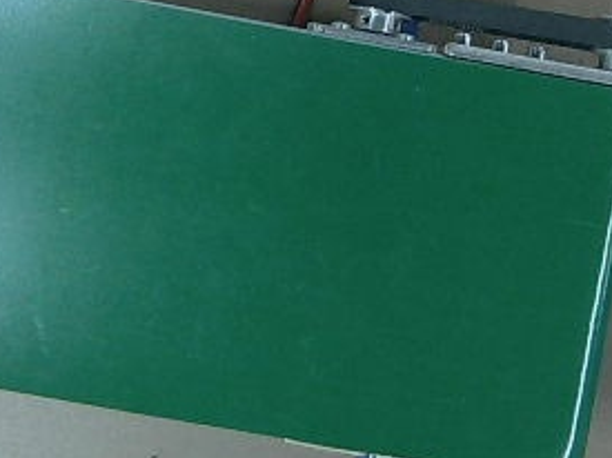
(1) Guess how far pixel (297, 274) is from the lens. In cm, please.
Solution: 38.8 centimetres.
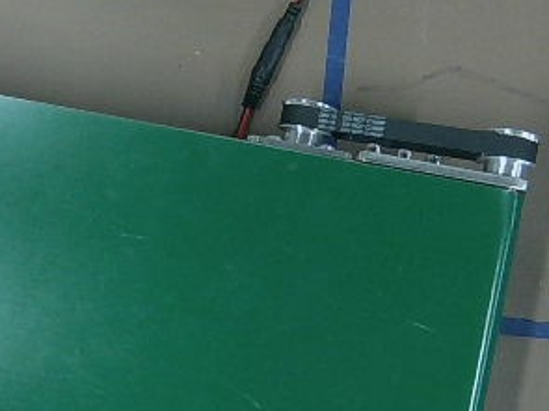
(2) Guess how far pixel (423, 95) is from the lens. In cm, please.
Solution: 46.8 centimetres.
